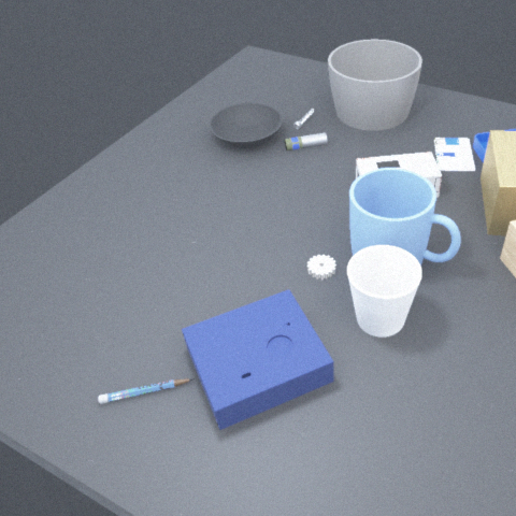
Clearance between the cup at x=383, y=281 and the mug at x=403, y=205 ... 1.5cm
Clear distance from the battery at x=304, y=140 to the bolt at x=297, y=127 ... 3.8cm
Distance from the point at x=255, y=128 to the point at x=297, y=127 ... 6.9cm
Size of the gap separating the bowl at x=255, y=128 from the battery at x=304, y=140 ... 1.6cm
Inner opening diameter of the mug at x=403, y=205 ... 9.0cm
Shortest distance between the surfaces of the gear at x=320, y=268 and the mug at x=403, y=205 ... 2.3cm
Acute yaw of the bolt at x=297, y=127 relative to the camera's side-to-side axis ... 59°
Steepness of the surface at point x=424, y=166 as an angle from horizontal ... 0°
